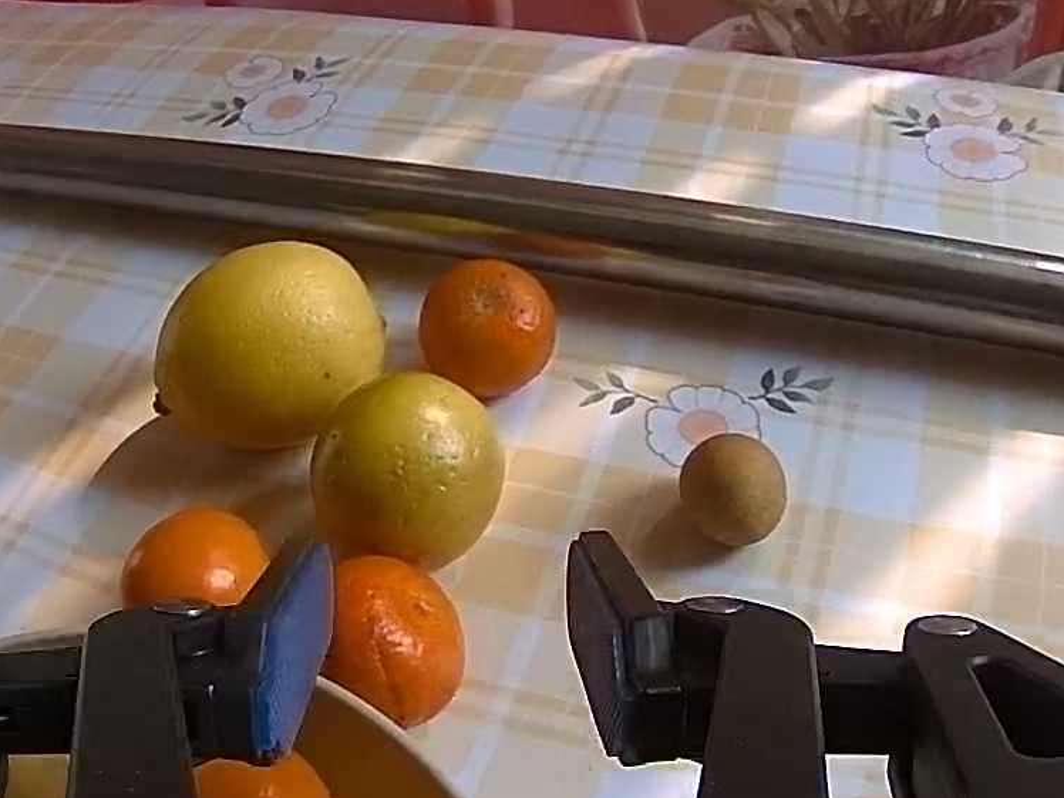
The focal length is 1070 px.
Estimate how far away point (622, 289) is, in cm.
31.8
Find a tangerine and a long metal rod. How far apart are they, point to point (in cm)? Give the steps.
Tangerine: pixel (485, 319), depth ≈ 28.0 cm
Long metal rod: pixel (620, 235), depth ≈ 30.2 cm
Difference across the image ≈ 4.6 cm
Depth difference = 30.2 − 28.0 = 2.2 cm
Total distance = √(difference across the image² + depth difference²) = √(4.6² + 2.2²) = 5.1 cm
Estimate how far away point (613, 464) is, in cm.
27.3
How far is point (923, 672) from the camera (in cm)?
7.8
